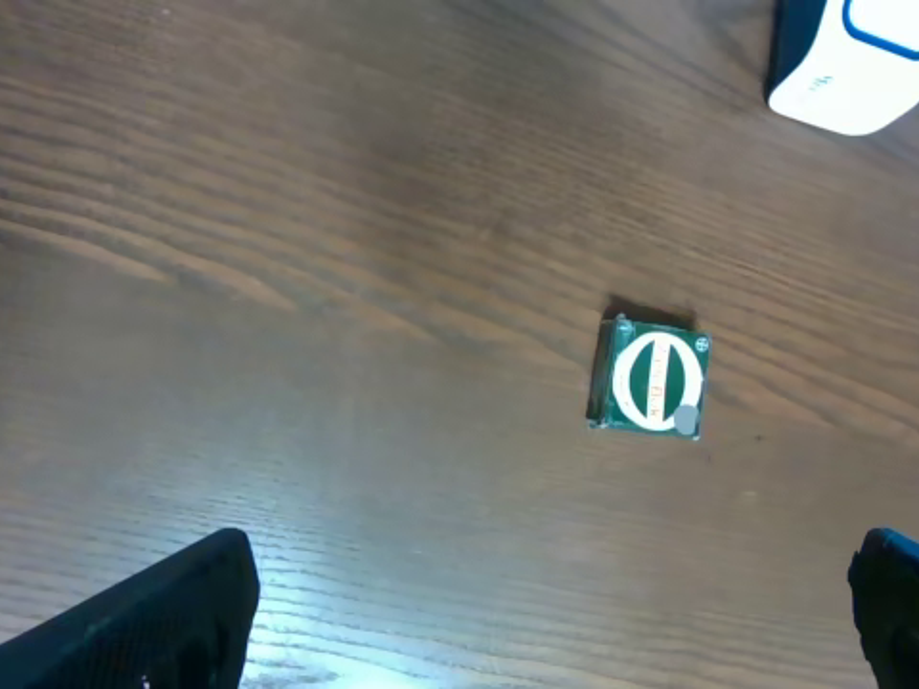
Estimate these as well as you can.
Work out where to send the fingers, relative to themselves, to reach the white scanner. Answer in cm.
=> 18.0 cm right, 7.1 cm up and 33.2 cm forward from the fingertips.
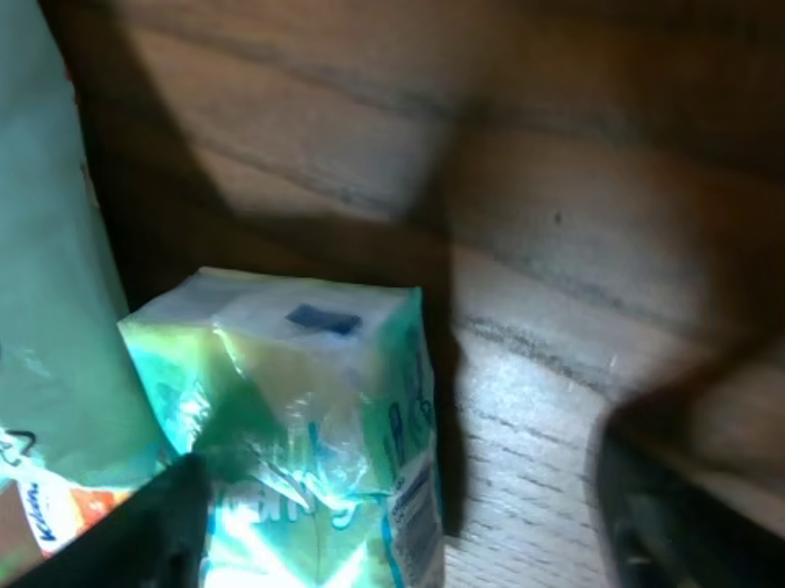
Work out where to send the fingers, relative to themselves, to reach the teal pack at (282, 360). Answer in cm.
=> 1.5 cm left, 2.8 cm up and 0.3 cm back from the fingertips.
